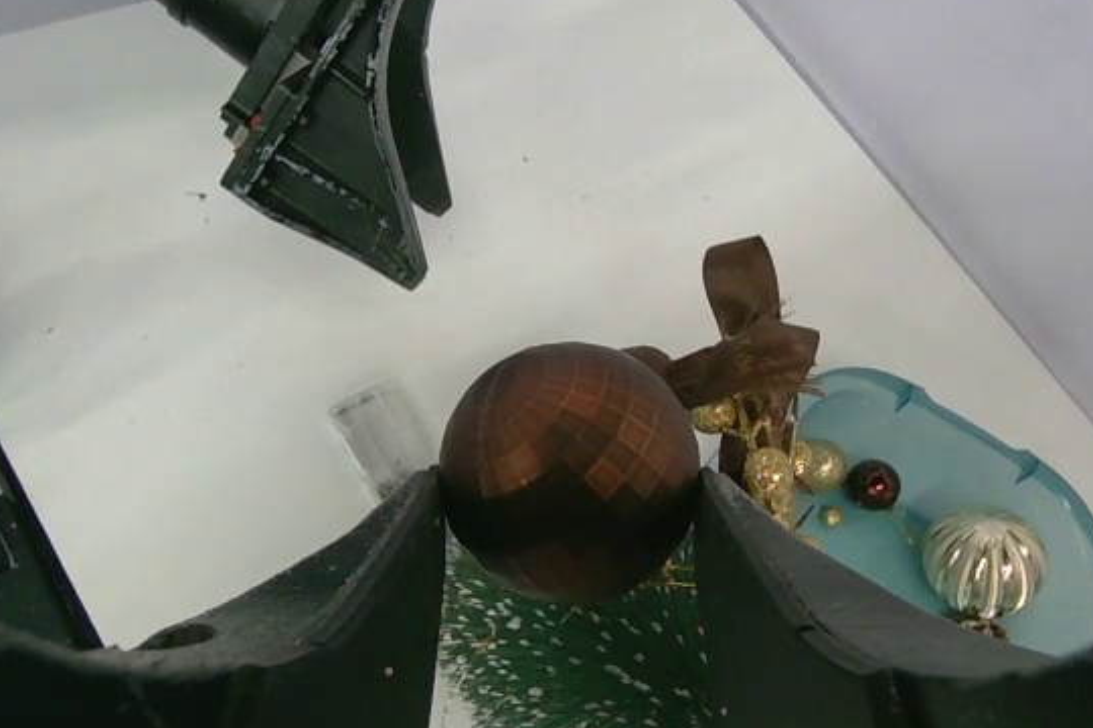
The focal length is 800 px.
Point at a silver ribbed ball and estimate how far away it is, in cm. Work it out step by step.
Pixel: (984, 555)
Endpoints: (985, 508), (985, 617)
Size in the image = 617 − 508 = 109 px
Real size ≈ 7.2 cm
Depth = focal length × real size ÷ size in the image = 800 × 7.2 ÷ 109 = 52.8 cm
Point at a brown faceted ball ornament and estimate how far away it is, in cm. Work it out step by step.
Pixel: (571, 451)
Endpoints: (553, 599), (584, 344)
Size in the image = √((584 − 553)² + (599 − 344)²) = 257 px
Real size ≈ 4.6 cm
Depth = focal length × real size ÷ size in the image = 800 × 4.6 ÷ 257 = 14.3 cm
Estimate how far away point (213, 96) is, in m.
0.58
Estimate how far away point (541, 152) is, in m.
0.63
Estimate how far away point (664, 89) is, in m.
0.69
